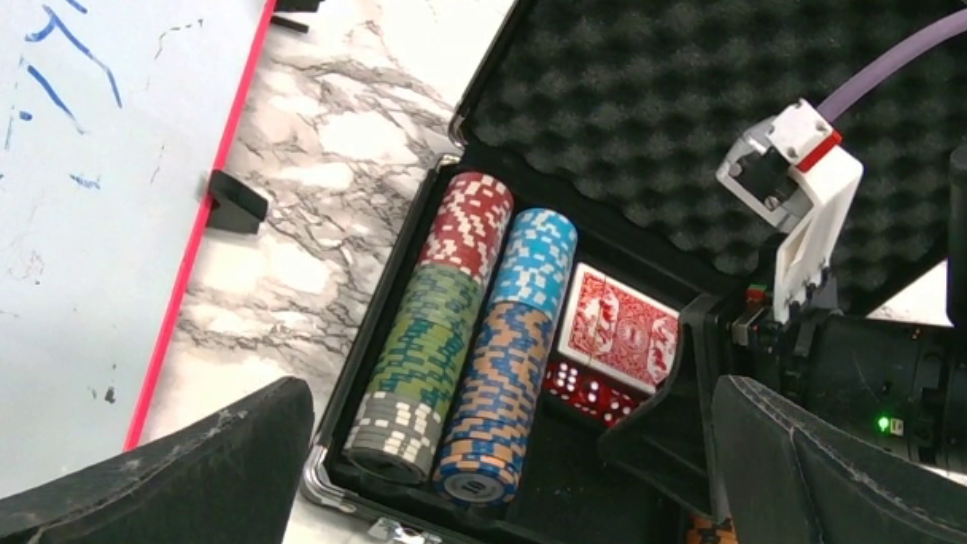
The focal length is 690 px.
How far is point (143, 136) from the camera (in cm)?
28.9
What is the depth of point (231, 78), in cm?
34.7
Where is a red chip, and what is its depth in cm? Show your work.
Pixel: (469, 221)
Opposite edges: (437, 213), (502, 238)
Apparent size = sqrt((502 - 437)**2 + (238 - 213)**2) = 70 px
Physical size ~ 3.8 cm
Depth = focal length * physical size / apparent size = 690 * 3.8 / 70 = 37.5 cm
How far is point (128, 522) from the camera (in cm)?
8.1
